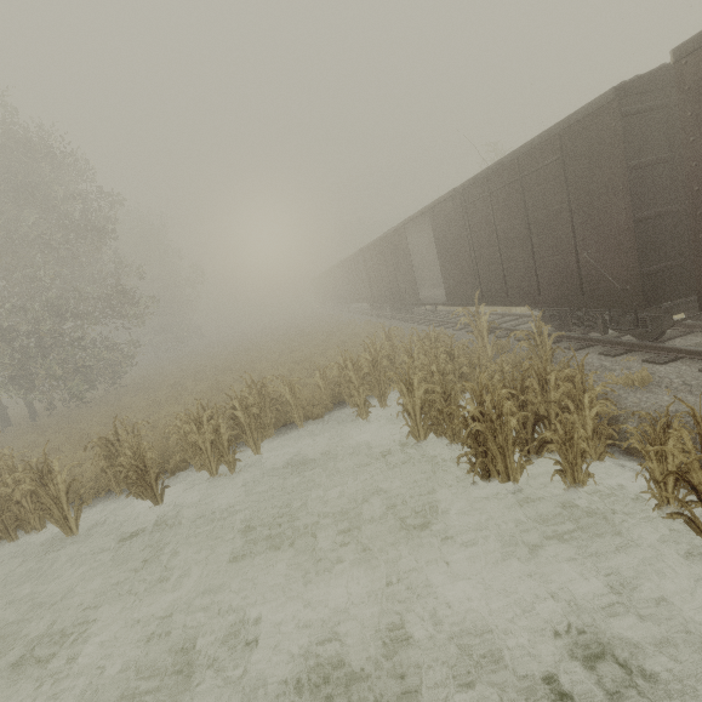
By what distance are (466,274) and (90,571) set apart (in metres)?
12.0

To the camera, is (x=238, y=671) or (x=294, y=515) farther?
(x=294, y=515)

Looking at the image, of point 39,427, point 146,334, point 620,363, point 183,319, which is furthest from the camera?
point 183,319

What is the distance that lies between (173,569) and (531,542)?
562 cm

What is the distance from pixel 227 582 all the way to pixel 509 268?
939 centimetres

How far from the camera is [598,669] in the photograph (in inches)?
141

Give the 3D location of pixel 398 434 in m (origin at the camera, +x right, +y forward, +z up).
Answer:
(1.12, 9.26, -1.99)

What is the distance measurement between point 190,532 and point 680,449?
7.82 meters

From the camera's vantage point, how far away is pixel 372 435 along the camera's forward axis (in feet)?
31.2

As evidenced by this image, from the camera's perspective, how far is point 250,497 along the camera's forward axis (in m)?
8.05

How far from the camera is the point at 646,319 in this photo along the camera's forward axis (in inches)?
295

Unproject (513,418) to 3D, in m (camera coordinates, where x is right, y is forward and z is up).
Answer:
(2.27, 5.46, -0.95)

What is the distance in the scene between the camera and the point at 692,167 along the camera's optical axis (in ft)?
18.1

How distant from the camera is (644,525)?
5.02 m

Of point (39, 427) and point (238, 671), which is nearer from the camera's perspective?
point (238, 671)

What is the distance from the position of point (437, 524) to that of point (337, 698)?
2.70 metres

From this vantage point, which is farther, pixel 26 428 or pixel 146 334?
pixel 146 334

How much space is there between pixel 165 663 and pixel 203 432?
4.57 meters

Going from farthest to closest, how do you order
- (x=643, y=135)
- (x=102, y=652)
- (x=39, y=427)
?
1. (x=39, y=427)
2. (x=643, y=135)
3. (x=102, y=652)

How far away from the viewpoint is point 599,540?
4.98 m

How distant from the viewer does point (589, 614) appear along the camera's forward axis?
410cm

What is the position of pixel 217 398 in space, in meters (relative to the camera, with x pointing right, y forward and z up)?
(-5.13, 14.85, -1.82)

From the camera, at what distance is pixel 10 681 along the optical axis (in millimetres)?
5054
